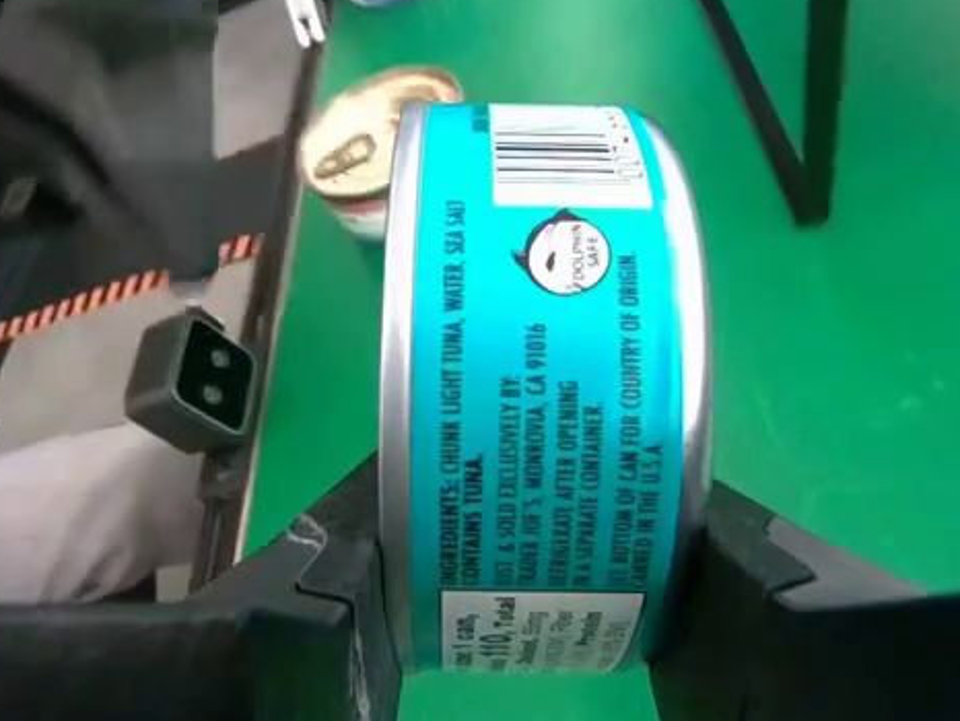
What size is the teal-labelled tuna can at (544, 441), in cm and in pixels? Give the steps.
Physical span: about 7.4 cm
Edges: (544, 106), (544, 670)
Apparent span = 670 - 106 = 564 px
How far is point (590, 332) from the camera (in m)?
0.07
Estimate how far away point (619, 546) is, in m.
0.07
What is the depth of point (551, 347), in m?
0.07
